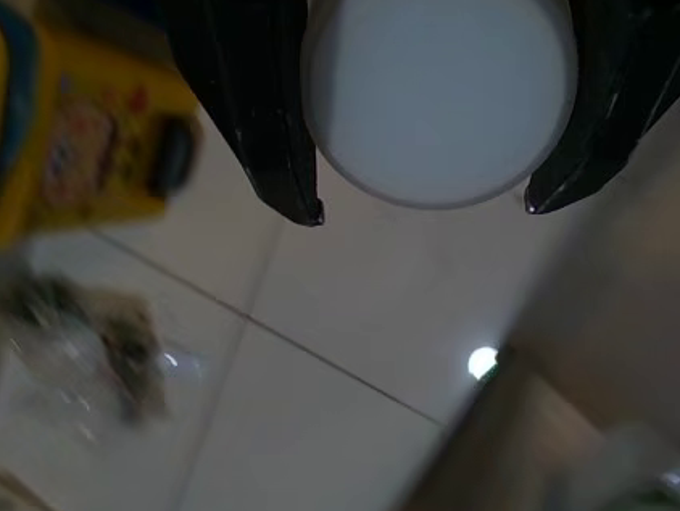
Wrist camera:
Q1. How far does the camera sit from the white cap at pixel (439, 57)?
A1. 3.0 in

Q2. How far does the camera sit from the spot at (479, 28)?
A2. 2.9 in

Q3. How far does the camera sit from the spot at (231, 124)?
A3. 3.2 in

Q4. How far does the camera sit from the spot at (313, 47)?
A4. 3.1 in

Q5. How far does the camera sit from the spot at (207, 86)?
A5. 3.1 in

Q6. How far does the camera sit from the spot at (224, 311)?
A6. 33.5 in

